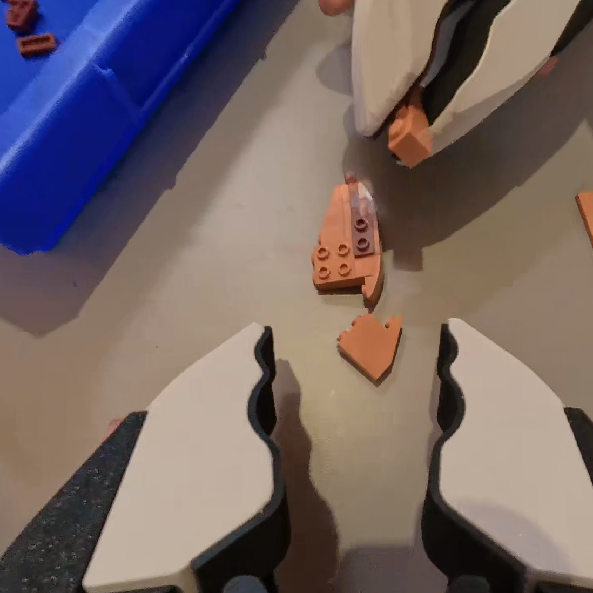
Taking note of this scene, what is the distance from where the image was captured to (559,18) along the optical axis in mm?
132

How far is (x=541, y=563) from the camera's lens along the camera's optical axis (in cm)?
5.3

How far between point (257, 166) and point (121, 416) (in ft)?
0.379

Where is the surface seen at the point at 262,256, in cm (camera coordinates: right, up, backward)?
(-1.1, 1.4, -18.4)

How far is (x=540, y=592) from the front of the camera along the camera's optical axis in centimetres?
5.1

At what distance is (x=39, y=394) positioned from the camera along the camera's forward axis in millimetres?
174

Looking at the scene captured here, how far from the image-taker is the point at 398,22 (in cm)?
12.0

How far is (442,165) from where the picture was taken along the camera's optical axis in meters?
0.189

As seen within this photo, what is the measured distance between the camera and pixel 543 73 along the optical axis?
0.196 metres

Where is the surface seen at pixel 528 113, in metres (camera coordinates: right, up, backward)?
(0.105, 0.080, -0.194)

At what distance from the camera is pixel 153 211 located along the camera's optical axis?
0.652ft

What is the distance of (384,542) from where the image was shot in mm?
136

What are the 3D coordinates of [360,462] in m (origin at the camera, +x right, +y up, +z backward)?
(0.024, -0.060, -0.147)
